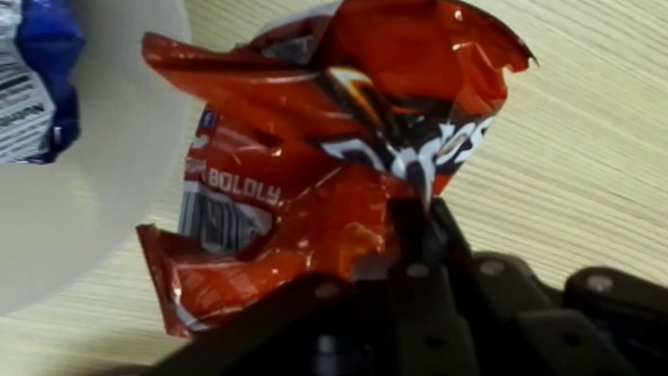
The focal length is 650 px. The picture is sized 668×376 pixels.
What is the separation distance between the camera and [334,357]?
119 millimetres

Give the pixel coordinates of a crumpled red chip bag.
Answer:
[258, 133]

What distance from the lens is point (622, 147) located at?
429mm

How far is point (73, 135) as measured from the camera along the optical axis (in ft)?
0.881

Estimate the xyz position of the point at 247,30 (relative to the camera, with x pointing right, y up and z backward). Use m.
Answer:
(-0.043, 0.077, -0.319)

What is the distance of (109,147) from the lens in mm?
281

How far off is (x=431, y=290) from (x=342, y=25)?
7.2 centimetres

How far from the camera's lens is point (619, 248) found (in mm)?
472

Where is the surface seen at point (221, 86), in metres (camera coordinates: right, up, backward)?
(-0.027, 0.024, -0.156)

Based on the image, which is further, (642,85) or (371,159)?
(642,85)

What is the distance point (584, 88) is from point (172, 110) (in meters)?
0.259

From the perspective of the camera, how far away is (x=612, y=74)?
1.310 ft

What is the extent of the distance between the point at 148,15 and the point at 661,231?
0.391 metres

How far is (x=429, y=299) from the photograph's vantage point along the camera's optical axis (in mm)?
111

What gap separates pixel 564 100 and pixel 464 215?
9.1cm

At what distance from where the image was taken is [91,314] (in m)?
0.366

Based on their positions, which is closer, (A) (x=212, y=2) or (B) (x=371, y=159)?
(B) (x=371, y=159)

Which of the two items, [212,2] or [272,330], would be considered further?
[212,2]
